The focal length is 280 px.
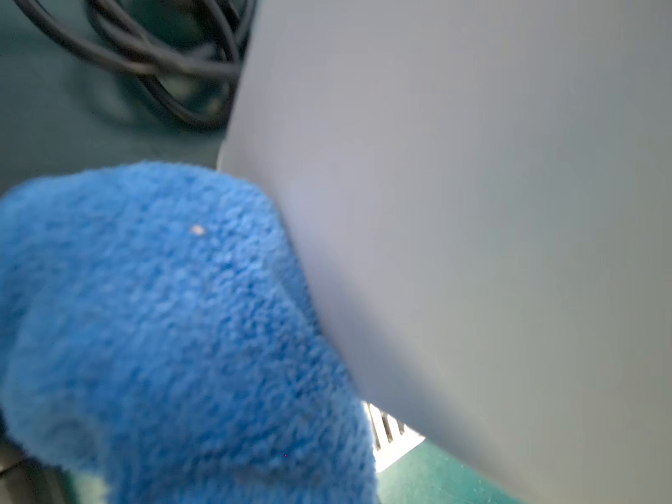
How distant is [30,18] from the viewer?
0.11 metres

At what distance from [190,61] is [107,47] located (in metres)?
0.04

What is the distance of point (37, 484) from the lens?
0.353ft

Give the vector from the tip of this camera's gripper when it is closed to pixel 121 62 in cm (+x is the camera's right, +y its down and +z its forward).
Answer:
(-8.7, -12.7, 2.2)

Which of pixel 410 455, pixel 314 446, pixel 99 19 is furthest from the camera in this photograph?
pixel 410 455

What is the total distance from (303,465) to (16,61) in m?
0.18

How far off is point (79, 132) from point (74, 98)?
0.046 feet

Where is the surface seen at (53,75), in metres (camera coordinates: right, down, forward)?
(-0.122, -0.072, 0.118)

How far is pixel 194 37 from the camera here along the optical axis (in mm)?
138

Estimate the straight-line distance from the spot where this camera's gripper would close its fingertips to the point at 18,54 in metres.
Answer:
0.18

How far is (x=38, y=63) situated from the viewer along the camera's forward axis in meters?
0.12

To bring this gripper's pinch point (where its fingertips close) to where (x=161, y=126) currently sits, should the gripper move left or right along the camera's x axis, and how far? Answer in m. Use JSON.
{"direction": "left", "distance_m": 0.082}

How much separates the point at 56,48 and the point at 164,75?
45 millimetres

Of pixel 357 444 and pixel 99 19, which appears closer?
pixel 357 444

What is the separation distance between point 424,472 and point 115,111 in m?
0.28

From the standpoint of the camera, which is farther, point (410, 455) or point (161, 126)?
point (410, 455)

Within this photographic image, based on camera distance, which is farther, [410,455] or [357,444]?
[410,455]

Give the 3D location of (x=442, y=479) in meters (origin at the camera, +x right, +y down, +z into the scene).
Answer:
(0.078, 0.158, 0.210)

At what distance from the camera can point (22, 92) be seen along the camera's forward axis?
0.11 m

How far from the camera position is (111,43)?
0.12m

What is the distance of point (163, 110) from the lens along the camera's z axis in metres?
0.14

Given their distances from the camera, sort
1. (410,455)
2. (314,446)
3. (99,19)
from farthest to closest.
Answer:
(410,455)
(99,19)
(314,446)

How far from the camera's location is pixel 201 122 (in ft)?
0.46

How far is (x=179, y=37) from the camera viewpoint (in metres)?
0.14

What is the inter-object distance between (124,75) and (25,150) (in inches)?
2.03

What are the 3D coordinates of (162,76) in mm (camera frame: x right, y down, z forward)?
(-79, -74, 125)

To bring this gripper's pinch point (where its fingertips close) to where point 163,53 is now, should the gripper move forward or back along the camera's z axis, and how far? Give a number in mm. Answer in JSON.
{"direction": "forward", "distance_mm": 25}
